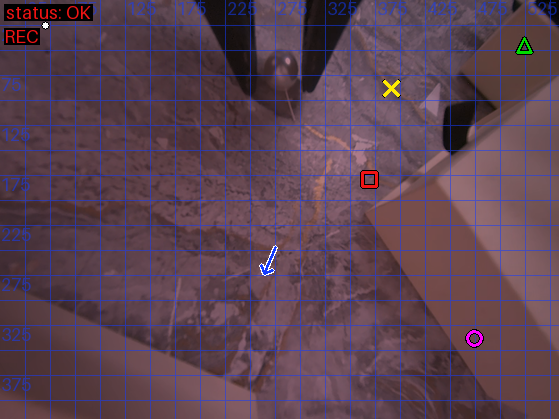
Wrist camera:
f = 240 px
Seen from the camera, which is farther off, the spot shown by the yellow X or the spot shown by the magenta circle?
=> spot shown by the yellow X
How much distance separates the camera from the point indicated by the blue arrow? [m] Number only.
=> 0.083
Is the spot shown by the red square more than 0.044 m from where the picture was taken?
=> yes
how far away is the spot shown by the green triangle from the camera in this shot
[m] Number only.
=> 0.101
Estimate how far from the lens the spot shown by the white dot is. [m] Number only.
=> 0.087
